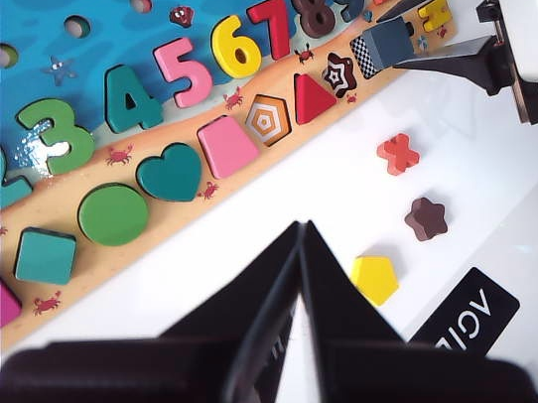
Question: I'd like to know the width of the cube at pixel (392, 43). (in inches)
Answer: Something like 1.4 inches.

